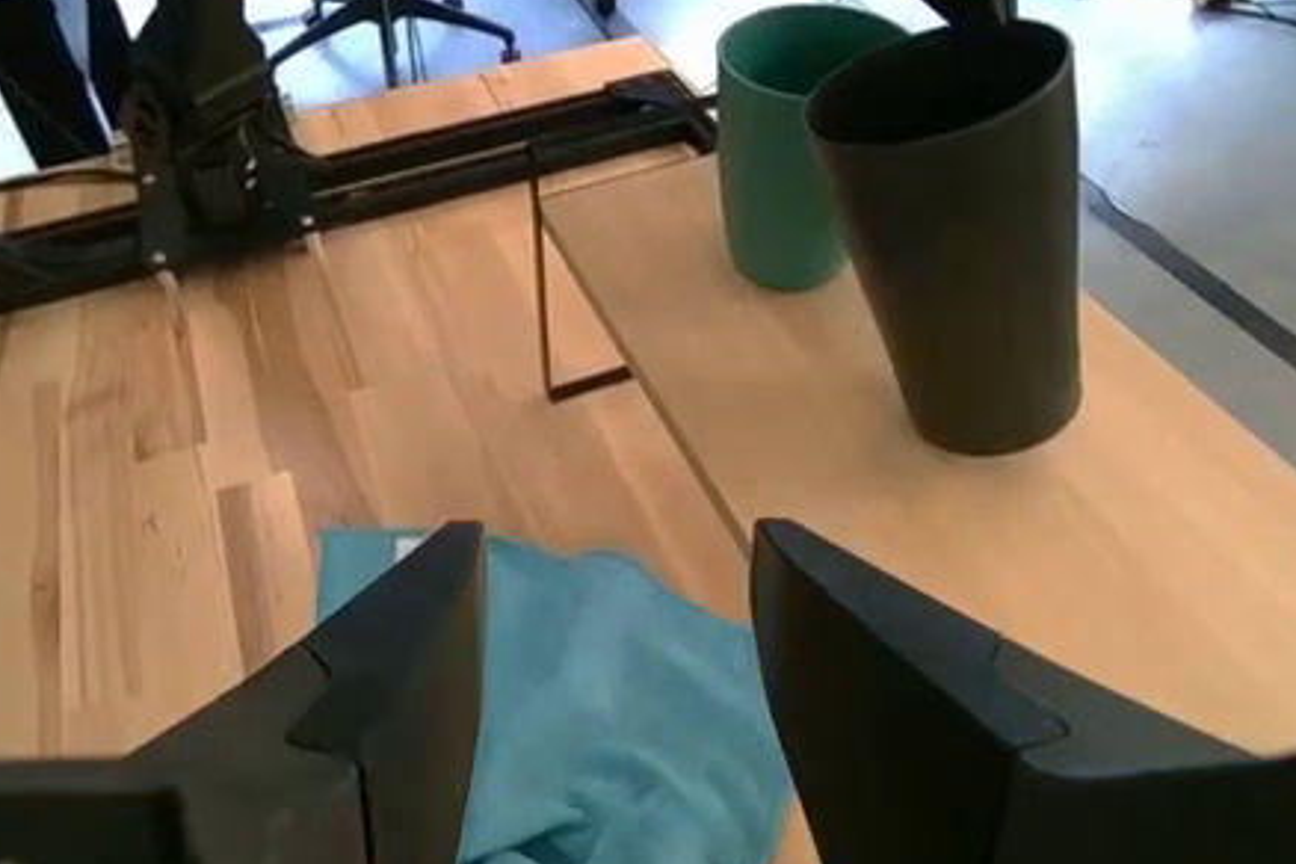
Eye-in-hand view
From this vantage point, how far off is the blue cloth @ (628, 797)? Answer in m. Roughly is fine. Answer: about 0.41m
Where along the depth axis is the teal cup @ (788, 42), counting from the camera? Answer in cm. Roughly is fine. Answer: about 41cm
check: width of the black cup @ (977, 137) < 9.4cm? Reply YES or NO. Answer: YES
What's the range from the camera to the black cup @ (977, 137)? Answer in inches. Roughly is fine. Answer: about 10in
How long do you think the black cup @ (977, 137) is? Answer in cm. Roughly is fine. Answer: about 15cm
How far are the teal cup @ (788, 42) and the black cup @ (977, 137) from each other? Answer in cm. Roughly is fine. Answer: about 17cm
